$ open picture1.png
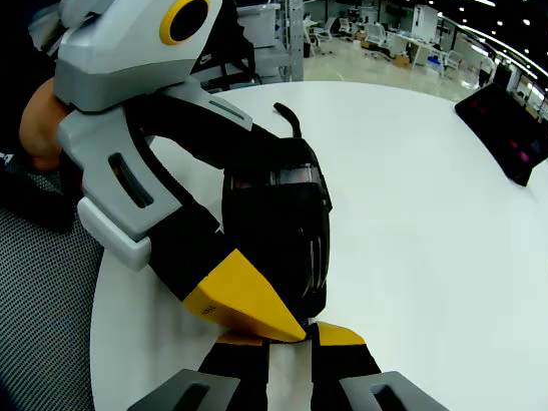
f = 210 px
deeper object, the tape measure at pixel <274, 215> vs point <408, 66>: point <408, 66>
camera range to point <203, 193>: 0.207 m
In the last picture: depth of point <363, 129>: 0.239 m
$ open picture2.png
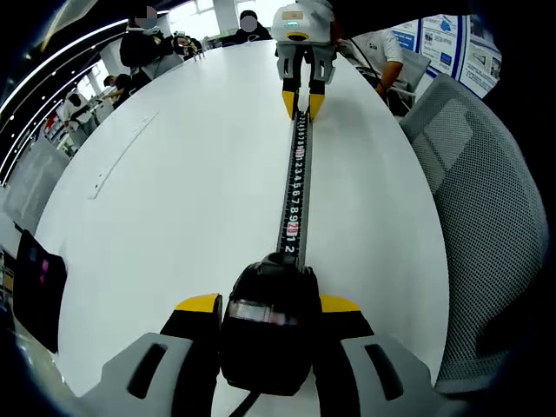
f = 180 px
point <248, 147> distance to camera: 0.250 m
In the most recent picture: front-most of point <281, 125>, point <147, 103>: point <281, 125>
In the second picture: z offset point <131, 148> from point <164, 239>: 0.129 m
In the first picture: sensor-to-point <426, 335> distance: 0.100 m
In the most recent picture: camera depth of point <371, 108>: 0.296 m
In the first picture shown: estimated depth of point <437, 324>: 0.103 m
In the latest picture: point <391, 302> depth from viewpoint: 0.132 m
